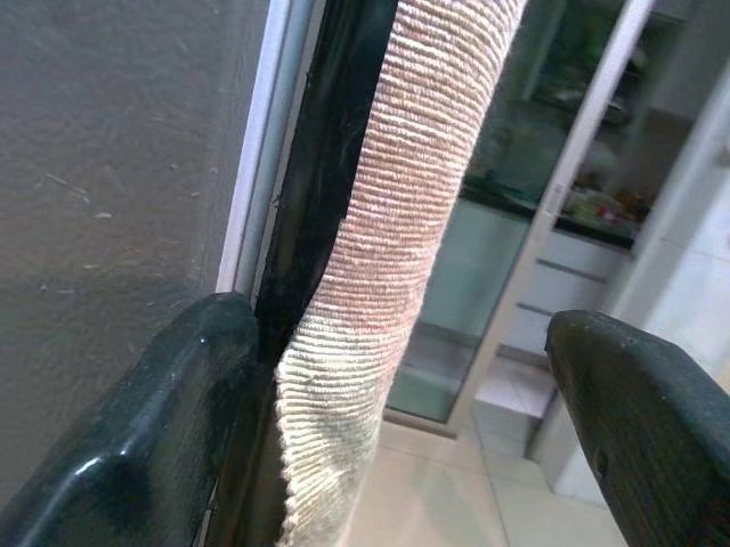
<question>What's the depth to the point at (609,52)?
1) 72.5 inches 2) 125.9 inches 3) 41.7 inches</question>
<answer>3) 41.7 inches</answer>
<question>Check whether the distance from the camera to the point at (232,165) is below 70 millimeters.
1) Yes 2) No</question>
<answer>2) No</answer>
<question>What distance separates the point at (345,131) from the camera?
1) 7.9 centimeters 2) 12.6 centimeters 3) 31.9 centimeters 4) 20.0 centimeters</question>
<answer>1) 7.9 centimeters</answer>
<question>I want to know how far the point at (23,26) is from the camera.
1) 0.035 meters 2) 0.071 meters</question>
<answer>2) 0.071 meters</answer>
